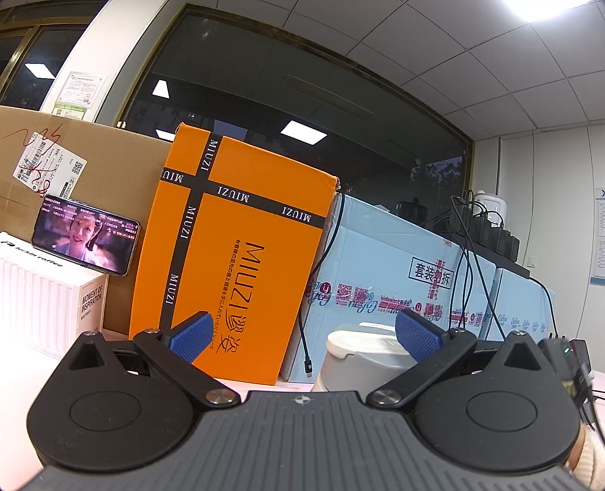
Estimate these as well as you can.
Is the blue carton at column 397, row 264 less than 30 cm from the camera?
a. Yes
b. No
b
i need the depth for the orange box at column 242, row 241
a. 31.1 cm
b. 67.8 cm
a
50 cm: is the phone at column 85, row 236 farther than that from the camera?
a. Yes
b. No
b
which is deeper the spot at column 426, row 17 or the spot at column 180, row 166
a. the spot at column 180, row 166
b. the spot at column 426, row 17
b
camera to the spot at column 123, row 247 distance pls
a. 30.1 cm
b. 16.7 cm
a
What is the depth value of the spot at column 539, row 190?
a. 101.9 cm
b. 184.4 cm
b
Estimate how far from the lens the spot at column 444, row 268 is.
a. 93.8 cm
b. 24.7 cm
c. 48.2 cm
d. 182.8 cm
c
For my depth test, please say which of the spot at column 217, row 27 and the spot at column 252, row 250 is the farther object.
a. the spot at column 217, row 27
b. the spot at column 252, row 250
a
